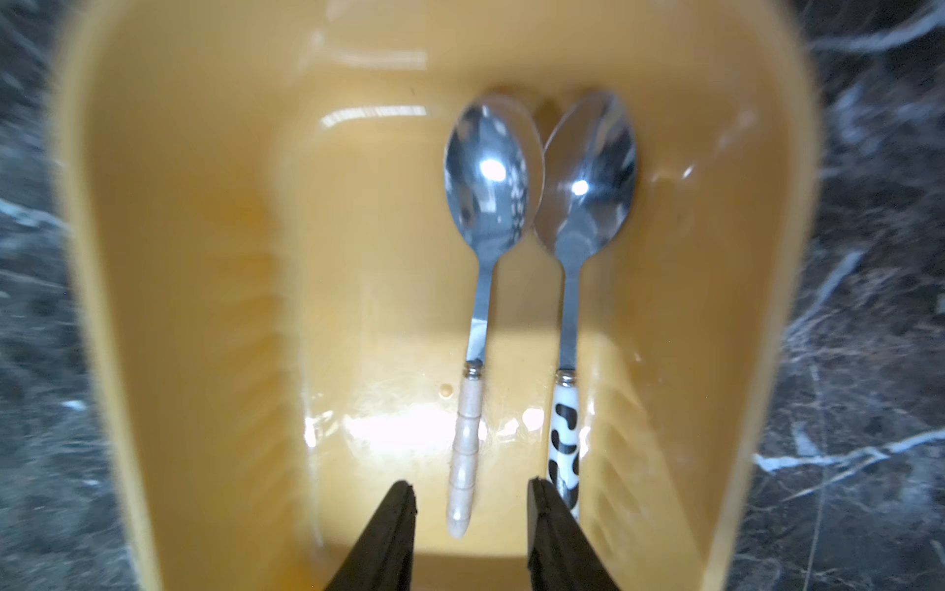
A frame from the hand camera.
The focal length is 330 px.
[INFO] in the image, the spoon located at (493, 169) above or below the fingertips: above
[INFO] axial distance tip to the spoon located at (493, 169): 5.0 centimeters
